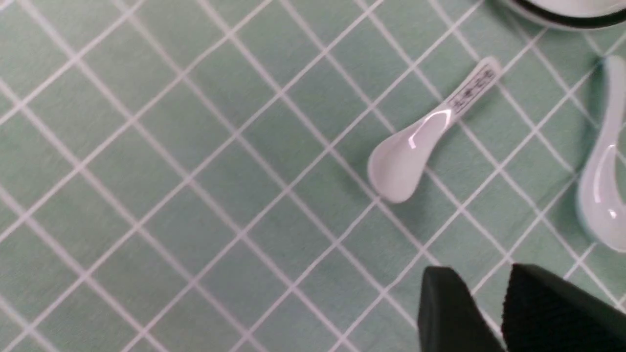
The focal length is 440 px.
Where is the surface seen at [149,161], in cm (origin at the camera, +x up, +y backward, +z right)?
(1.4, -27.3, -10.6)

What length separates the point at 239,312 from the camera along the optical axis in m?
0.282

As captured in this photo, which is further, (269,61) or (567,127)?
(567,127)

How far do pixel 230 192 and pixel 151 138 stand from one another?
58 mm

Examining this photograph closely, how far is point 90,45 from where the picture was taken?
26.7cm

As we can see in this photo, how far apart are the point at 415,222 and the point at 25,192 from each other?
243 mm

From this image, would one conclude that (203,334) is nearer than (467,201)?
Yes

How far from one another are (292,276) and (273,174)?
0.068 m

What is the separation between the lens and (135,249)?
0.271 m

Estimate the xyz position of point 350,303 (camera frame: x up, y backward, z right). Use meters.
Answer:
(-0.079, -0.296, 0.019)

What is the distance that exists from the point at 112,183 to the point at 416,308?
0.697 ft

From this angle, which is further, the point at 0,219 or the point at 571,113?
the point at 571,113

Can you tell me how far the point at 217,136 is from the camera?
0.281 m

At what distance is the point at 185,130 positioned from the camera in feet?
0.910

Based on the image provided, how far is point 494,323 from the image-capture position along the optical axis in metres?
0.316

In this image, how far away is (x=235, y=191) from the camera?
0.283 m

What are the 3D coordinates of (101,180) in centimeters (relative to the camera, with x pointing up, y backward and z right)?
(0.2, -26.8, -13.2)

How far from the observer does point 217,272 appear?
0.280 meters

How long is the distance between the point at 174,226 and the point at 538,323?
0.224 meters

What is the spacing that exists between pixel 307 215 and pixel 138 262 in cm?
10.8

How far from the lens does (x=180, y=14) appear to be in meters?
0.277
